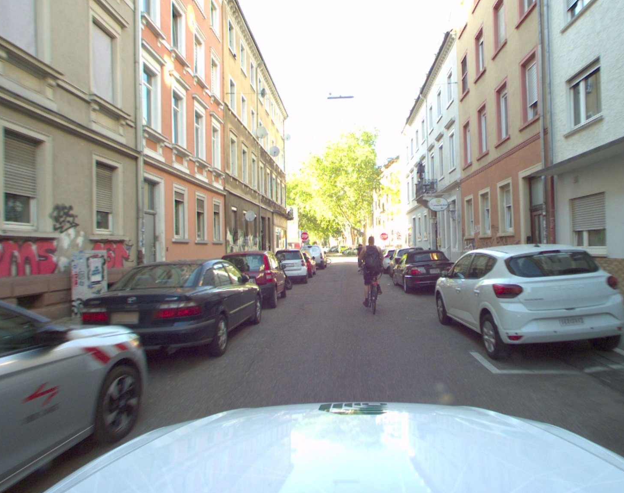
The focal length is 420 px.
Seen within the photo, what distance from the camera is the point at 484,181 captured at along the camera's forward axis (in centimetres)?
1671

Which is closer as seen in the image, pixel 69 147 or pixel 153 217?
pixel 69 147

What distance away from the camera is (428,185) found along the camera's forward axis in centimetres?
2700

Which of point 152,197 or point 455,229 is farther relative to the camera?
point 455,229

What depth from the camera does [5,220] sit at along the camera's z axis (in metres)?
8.10

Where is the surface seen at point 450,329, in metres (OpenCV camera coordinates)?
(2.58, 1.50, 7.51)

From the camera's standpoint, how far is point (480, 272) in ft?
20.3

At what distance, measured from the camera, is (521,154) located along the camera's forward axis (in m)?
12.9

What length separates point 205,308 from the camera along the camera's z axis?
19.0ft

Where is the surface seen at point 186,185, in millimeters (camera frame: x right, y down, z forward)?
(-4741, -2307, 16451)

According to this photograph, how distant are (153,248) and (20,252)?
578 cm

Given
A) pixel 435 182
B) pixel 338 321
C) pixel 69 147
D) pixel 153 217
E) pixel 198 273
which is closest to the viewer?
pixel 198 273

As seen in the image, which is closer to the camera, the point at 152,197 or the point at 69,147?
the point at 69,147

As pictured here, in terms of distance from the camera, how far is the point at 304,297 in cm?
1293

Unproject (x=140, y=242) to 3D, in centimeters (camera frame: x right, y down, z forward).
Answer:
(-493, -13, 1263)

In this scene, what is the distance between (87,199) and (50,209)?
126 cm

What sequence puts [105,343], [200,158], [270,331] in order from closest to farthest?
[105,343] < [270,331] < [200,158]

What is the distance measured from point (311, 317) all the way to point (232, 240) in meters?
14.3

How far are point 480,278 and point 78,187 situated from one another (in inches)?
352

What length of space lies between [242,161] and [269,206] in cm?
828

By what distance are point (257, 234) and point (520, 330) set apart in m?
24.7

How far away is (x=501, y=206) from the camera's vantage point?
1504cm

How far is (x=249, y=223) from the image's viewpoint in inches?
1043
